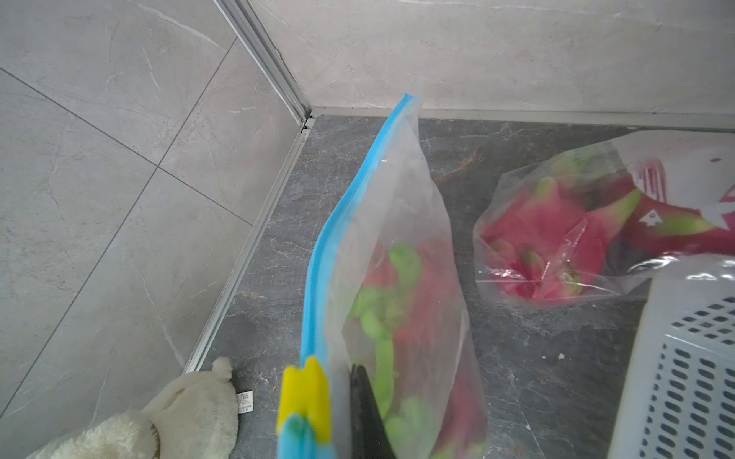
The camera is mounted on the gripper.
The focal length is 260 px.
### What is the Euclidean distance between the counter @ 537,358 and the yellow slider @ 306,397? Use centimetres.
32.6 cm

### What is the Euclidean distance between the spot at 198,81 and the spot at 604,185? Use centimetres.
55.2 cm

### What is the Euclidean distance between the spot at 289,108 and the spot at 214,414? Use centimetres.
55.2 cm

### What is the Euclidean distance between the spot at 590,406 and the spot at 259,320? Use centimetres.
43.8 cm

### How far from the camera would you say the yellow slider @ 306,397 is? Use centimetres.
6.5 cm

